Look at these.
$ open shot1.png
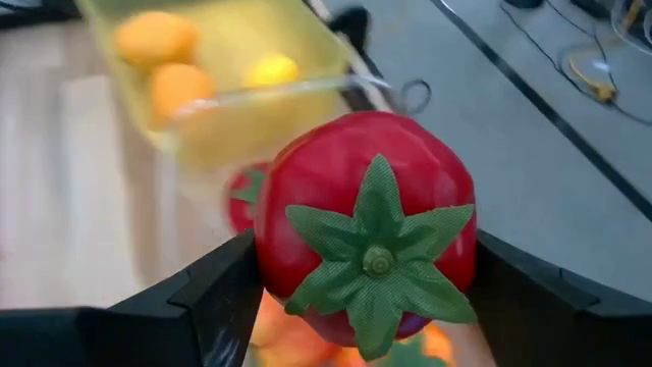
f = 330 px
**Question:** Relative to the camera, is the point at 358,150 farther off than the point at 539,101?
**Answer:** no

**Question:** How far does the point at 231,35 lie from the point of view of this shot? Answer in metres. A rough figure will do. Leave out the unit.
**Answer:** 0.40

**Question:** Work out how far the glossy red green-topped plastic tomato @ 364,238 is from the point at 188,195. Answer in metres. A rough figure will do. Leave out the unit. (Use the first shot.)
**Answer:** 0.25

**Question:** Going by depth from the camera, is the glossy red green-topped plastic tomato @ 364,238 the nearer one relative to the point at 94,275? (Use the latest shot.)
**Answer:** yes

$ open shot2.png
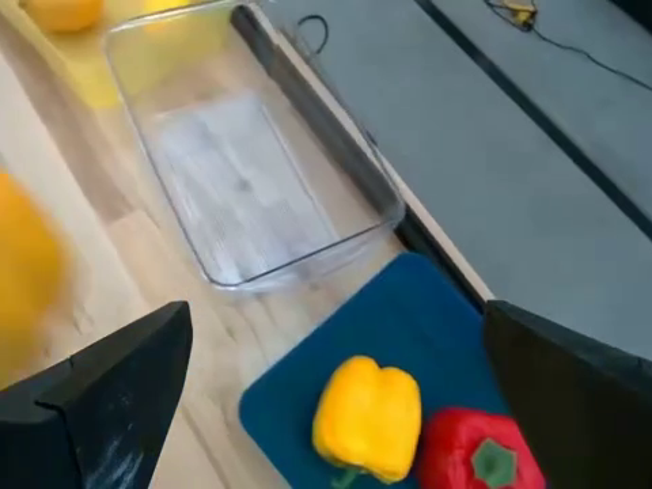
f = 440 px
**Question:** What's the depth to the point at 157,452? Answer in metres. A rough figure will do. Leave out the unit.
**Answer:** 0.08

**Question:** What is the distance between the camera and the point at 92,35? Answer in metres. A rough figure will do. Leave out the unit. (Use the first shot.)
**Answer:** 0.39

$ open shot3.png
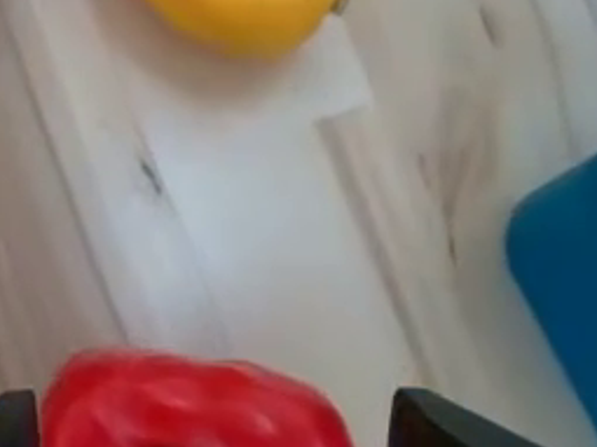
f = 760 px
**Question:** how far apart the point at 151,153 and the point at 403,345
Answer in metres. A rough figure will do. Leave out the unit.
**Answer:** 0.09

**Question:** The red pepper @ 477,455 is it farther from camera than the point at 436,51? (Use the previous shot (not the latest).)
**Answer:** no

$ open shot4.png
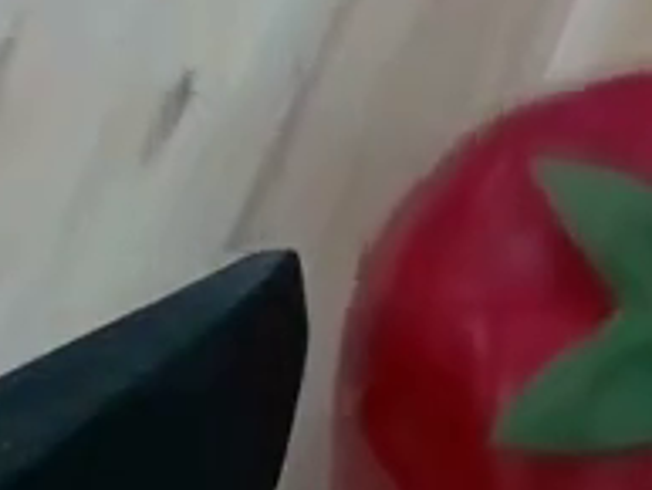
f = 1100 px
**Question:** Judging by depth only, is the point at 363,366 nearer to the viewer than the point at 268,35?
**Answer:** yes

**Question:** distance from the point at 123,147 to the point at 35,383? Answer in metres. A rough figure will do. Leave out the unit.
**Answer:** 0.09

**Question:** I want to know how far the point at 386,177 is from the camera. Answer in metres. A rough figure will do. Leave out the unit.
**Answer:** 0.16

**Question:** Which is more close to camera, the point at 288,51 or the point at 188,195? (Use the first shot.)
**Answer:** point at 188,195

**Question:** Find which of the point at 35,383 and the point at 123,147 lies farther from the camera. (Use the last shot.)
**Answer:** point at 123,147

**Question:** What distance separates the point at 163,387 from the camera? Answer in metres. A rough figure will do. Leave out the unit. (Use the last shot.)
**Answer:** 0.09

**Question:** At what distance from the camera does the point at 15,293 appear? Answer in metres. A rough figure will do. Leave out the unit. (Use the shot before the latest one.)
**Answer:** 0.20

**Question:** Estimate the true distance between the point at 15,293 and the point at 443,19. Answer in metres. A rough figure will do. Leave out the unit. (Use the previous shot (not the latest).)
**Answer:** 0.16

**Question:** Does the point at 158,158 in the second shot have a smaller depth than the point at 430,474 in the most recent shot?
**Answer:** no

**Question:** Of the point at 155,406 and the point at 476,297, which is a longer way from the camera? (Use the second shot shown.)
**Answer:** point at 476,297

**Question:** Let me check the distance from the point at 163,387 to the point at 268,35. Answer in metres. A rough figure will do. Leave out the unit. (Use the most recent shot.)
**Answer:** 0.10

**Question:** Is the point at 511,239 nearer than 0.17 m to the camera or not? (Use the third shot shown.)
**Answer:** no

